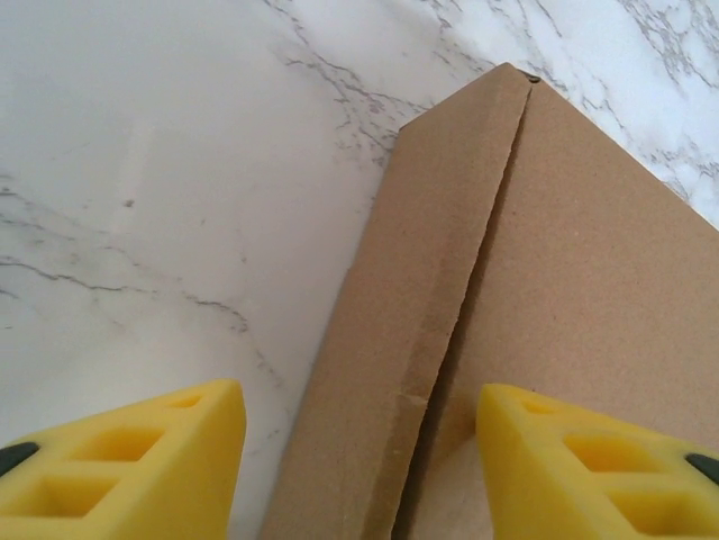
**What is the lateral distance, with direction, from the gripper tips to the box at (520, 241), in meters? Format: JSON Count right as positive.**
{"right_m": 0.041}

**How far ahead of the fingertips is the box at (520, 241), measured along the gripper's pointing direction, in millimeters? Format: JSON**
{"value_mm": 36}

